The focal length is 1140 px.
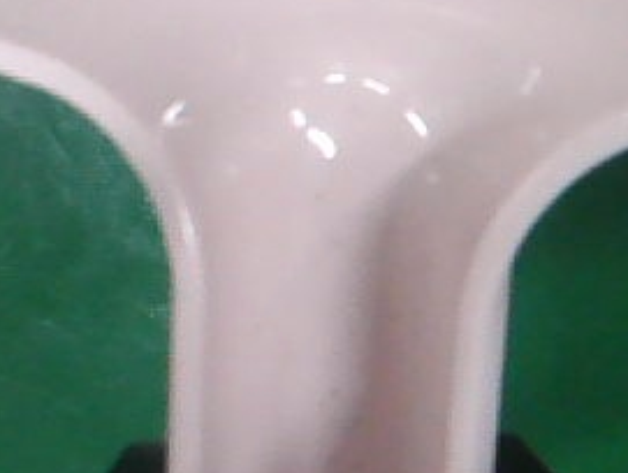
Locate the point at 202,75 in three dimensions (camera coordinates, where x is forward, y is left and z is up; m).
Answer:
(0.125, 0.012, 0.017)

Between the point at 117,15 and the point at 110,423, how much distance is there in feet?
0.381

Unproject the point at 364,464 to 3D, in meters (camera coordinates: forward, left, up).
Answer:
(0.117, -0.005, -0.023)

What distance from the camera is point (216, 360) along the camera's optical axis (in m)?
0.116

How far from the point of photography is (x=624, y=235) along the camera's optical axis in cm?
18.1

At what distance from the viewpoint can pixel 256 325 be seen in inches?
4.65

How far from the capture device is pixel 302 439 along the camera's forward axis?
119mm

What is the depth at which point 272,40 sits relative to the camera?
0.128 meters

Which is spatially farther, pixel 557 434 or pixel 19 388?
pixel 19 388

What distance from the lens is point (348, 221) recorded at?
120 millimetres

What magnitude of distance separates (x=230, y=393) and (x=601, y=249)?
87mm

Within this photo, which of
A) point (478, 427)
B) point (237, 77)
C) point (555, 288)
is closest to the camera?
point (478, 427)

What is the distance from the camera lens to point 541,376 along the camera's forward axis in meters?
0.196

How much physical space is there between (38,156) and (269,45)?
3.38 inches

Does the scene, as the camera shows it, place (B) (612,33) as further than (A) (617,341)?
No

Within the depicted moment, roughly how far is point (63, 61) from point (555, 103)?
51 mm

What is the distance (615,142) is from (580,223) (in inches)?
3.26

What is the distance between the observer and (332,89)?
4.86 inches

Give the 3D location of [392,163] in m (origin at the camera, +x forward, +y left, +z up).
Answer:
(0.120, -0.008, 0.008)

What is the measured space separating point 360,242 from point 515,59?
2.5 centimetres

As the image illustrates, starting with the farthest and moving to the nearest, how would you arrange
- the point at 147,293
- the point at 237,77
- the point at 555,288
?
the point at 147,293 > the point at 555,288 > the point at 237,77

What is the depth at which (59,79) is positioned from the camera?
12.1 centimetres

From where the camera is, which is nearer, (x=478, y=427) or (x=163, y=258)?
(x=478, y=427)
